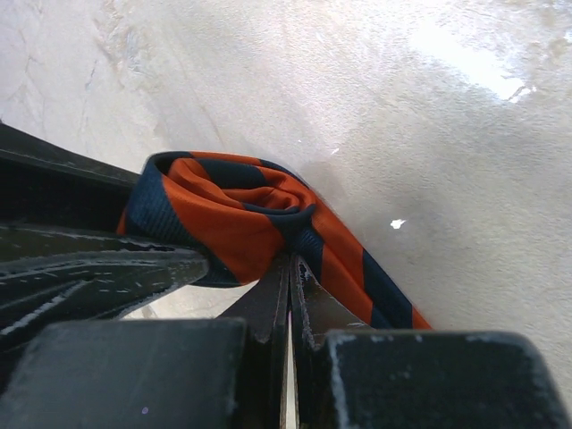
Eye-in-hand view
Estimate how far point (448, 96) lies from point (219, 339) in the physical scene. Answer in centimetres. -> 11.4 cm
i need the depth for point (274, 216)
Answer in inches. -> 4.6 in
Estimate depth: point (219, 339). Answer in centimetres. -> 3.3 cm
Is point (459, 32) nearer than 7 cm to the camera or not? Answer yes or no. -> no
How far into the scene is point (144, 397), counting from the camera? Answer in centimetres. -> 3.0 cm
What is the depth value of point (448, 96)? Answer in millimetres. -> 115 mm
